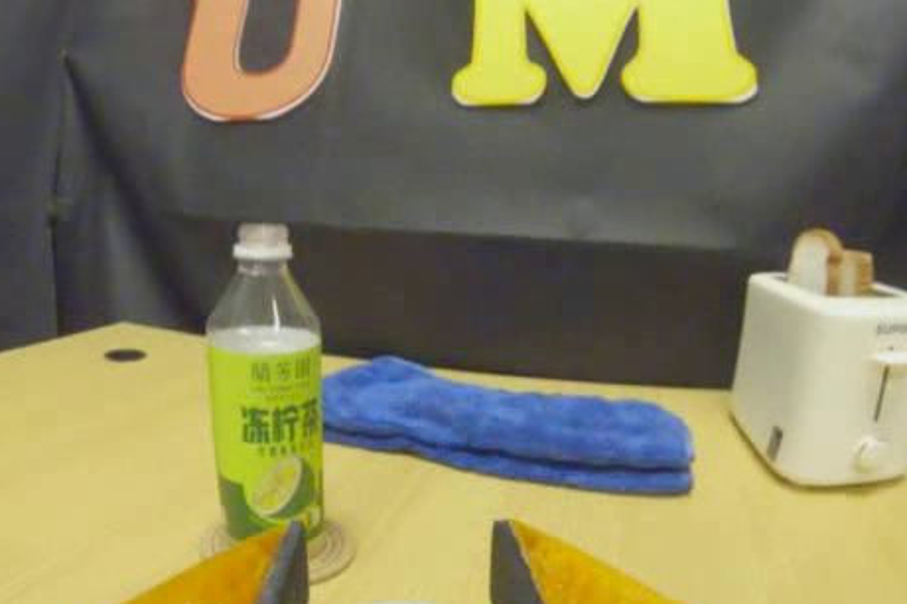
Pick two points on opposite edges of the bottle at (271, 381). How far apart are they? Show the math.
True size ≈ 5.8 cm
Endpoints: (208, 384), (321, 380)
Size in pixels = √((321 − 208)² + (384 − 380)²) = 113 px
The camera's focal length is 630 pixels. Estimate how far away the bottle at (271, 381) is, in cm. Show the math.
Depth = focal length × true size / size in pixels = 630 × 5.8 / 113 = 32.3 cm
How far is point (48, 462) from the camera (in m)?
0.434
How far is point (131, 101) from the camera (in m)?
0.989
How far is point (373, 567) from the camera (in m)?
0.334
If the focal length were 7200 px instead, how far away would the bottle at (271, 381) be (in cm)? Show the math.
Depth = focal length × true size / size in pixels = 7200 × 5.8 / 113 = 369.6 cm
